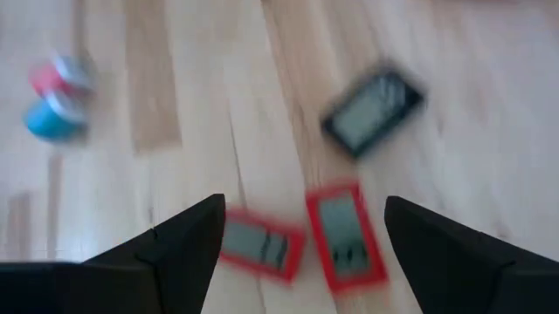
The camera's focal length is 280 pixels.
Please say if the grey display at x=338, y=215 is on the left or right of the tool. Right.
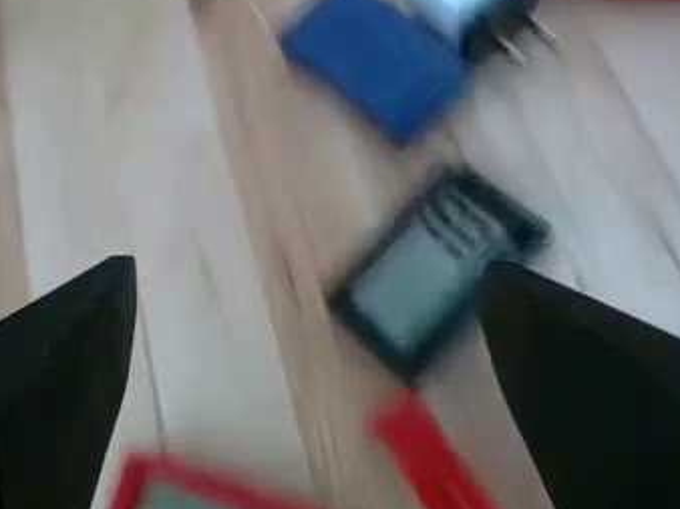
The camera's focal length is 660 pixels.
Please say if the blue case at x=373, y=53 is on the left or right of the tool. Right.
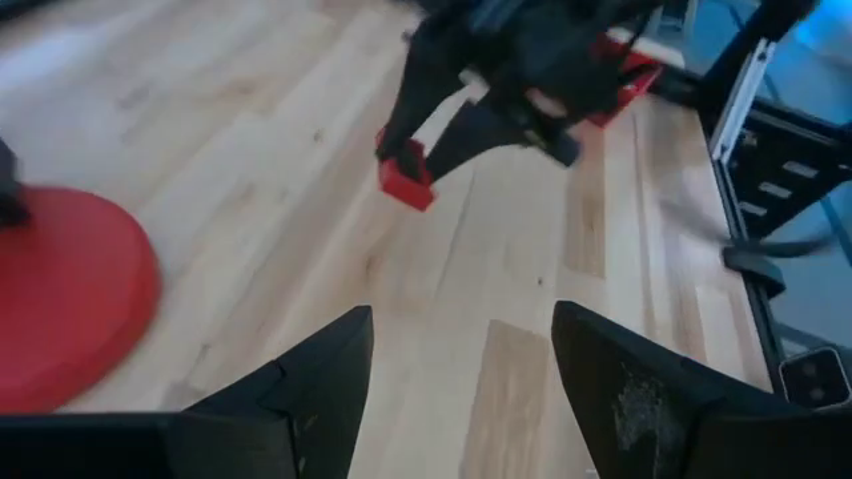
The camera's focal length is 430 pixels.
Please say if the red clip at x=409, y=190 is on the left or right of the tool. Left.
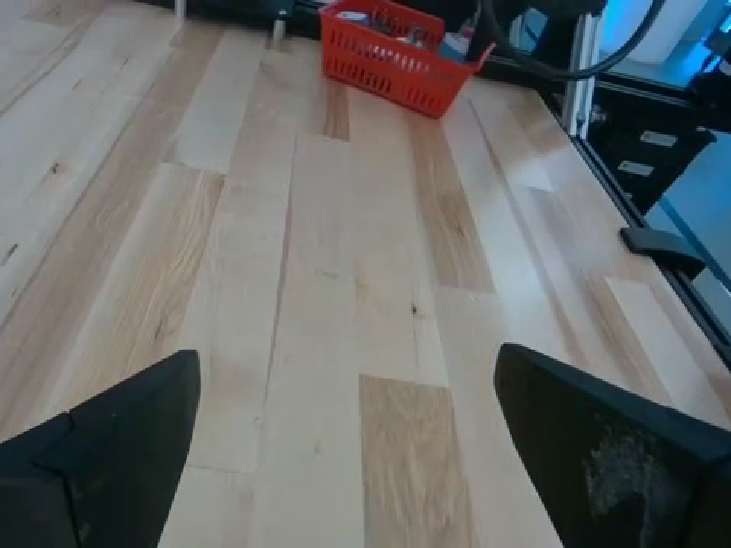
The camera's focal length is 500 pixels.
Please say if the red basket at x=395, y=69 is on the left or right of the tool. Right.
